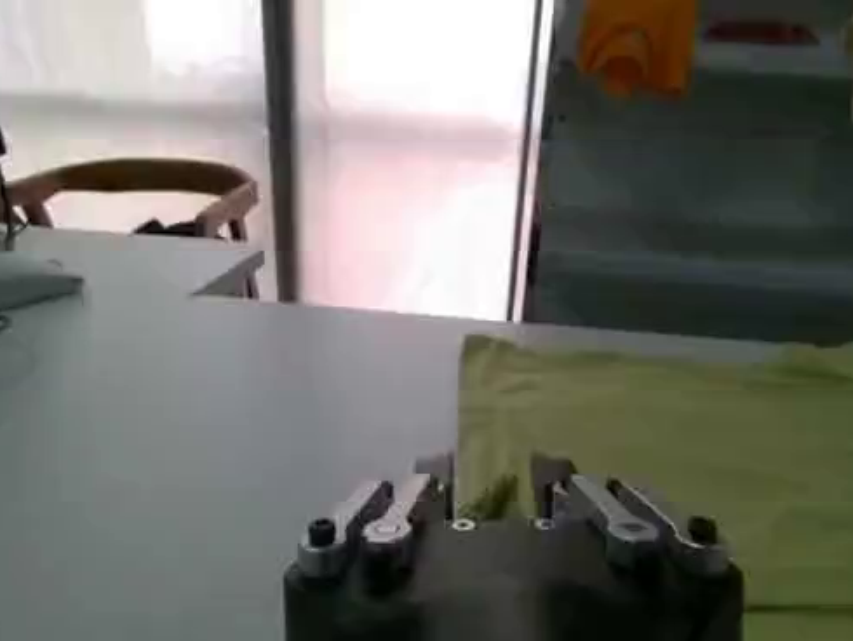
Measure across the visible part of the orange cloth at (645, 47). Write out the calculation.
True size ≈ 17.9 cm
Edges: (580, 47), (691, 47)
Apparent size = 691 - 580 = 111 px
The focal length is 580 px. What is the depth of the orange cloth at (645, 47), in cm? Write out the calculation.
Depth = focal length × true size / apparent size = 580 × 17.9 / 111 = 93.5 cm
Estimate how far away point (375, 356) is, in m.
0.461
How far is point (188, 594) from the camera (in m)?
0.238
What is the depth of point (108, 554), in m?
0.256
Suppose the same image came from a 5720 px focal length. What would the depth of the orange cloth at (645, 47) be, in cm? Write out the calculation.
Depth = focal length × true size / apparent size = 5720 × 17.9 / 111 = 922.4 cm
